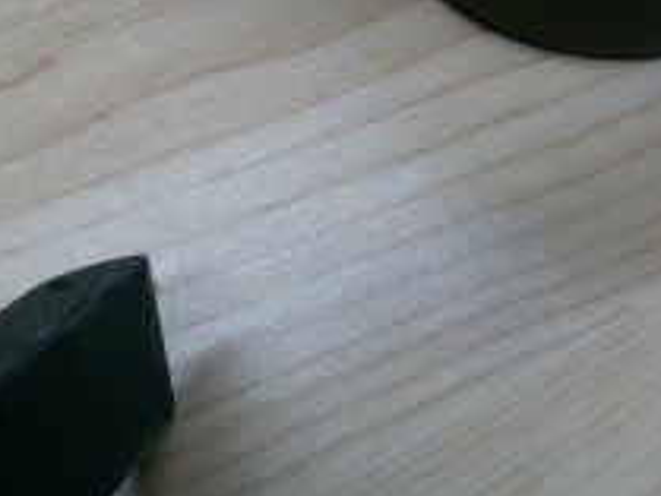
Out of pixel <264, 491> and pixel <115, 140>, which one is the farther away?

pixel <115, 140>

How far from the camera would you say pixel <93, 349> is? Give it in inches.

3.0 inches

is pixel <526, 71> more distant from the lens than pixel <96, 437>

yes

